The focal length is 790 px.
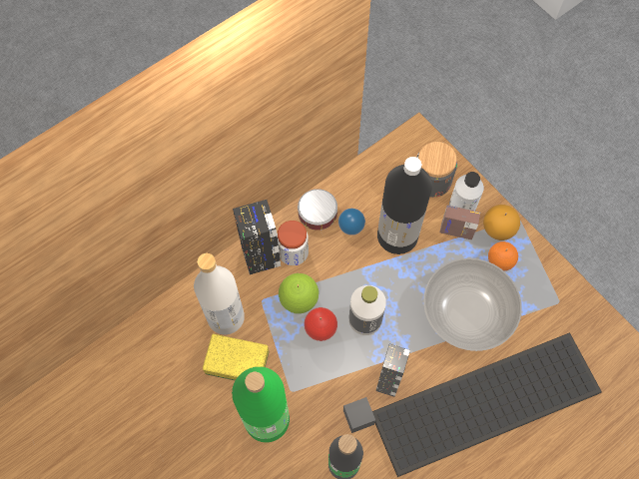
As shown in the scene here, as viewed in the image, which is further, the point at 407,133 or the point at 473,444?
the point at 407,133

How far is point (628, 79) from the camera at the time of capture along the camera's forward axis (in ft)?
8.81

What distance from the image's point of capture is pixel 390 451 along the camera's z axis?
1500 millimetres

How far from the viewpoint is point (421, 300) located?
1635 millimetres

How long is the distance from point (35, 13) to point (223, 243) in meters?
1.26

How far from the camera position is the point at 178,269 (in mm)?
2117

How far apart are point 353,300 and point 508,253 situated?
1.140ft

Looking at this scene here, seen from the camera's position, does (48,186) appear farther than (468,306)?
No

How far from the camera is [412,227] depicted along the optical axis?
1.56 meters

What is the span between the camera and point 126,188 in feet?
5.40

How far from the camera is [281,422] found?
1.42 m

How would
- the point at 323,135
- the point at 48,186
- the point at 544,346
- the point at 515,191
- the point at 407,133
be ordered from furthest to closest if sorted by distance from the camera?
the point at 515,191
the point at 323,135
the point at 407,133
the point at 544,346
the point at 48,186

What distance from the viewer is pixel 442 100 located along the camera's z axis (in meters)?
2.65

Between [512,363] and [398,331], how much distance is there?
232 mm

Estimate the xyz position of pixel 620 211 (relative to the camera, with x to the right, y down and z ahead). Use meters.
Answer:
(0.943, -0.089, 2.487)

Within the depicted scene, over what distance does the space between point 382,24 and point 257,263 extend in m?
1.46

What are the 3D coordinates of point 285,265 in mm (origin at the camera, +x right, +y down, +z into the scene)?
(-72, 56, 1667)

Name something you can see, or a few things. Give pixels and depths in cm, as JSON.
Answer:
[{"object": "sponge", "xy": [233, 356], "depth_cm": 155.0}, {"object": "bottle", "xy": [262, 403], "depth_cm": 128.6}]
